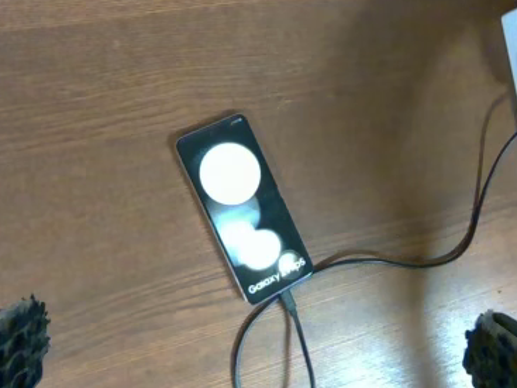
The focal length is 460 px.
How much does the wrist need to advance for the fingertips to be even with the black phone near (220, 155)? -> 30.8 centimeters in the pointing direction.
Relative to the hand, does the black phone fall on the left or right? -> left
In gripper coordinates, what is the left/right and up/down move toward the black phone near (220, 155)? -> Go 4.2 centimeters to the left and 9.8 centimeters down.
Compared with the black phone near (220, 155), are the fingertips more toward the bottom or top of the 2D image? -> The fingertips are closer to the bottom edge than the black phone near (220, 155).
